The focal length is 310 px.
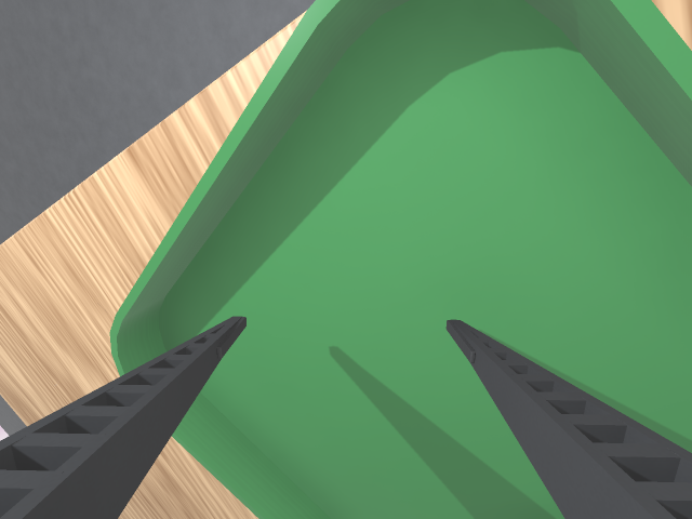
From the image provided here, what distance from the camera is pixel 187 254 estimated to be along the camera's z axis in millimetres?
183

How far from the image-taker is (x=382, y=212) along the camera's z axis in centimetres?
15.0

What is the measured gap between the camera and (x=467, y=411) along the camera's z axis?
0.178 metres

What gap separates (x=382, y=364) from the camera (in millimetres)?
184

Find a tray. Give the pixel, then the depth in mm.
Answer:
(420, 227), 147 mm

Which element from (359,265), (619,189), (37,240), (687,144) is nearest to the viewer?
(687,144)

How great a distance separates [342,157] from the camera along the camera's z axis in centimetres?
14.6

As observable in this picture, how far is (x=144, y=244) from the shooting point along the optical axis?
0.691 ft

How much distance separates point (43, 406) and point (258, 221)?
395mm

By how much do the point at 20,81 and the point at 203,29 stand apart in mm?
1013

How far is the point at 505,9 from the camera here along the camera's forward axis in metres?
0.110

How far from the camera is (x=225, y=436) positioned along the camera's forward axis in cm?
24.1

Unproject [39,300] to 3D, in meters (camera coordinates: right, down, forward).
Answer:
(-0.273, 0.036, 0.275)

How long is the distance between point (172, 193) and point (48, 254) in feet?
0.492

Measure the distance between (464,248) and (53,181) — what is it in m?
2.086

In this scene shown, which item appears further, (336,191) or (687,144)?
(336,191)

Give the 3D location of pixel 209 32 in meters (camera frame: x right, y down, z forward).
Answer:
(-0.465, -0.770, 1.047)
